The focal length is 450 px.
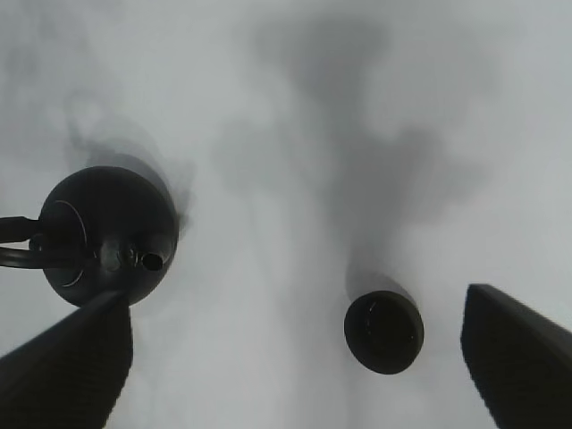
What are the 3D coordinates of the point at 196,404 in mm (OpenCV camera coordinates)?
(-82, 187, 410)

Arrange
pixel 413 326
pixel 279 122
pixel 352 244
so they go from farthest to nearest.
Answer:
pixel 279 122, pixel 352 244, pixel 413 326

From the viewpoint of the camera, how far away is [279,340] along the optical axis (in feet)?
1.204

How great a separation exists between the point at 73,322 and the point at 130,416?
0.418m

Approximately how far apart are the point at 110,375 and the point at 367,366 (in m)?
0.237

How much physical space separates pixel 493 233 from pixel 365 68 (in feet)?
0.478

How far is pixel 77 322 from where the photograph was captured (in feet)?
0.320

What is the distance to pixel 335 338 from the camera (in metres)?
0.343

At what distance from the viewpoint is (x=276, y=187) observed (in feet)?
1.209

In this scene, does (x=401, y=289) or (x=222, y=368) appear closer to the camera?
(x=401, y=289)

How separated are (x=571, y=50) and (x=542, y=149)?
0.060 meters

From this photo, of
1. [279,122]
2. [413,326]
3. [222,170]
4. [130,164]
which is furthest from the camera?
[130,164]

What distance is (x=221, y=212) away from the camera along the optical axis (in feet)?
1.304

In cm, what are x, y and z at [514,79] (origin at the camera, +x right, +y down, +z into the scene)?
(14.2, -7.4, 28.2)

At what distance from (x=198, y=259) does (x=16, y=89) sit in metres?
0.290

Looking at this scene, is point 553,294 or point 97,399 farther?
point 553,294

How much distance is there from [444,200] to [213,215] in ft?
0.654

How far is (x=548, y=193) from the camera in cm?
27.3

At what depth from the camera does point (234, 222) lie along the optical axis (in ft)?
1.280

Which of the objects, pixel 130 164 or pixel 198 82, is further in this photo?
pixel 130 164

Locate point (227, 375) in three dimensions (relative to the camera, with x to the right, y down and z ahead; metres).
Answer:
(-0.051, 0.154, 0.393)

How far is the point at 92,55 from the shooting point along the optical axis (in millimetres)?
475

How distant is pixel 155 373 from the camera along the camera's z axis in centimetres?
43.6
